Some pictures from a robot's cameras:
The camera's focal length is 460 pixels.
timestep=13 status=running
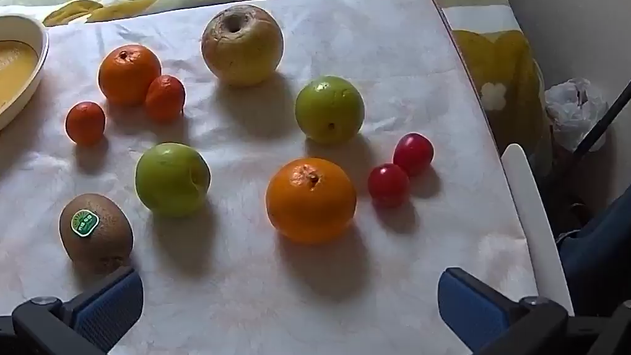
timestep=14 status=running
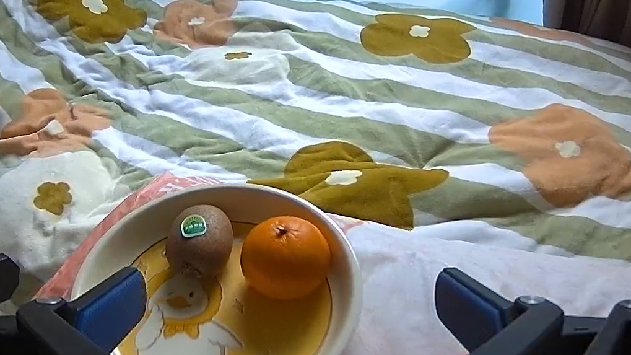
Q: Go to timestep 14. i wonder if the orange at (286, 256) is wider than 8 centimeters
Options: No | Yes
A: No
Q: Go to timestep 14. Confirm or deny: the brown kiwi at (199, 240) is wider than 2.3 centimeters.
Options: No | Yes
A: Yes
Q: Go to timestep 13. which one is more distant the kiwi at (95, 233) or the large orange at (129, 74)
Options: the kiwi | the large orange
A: the large orange
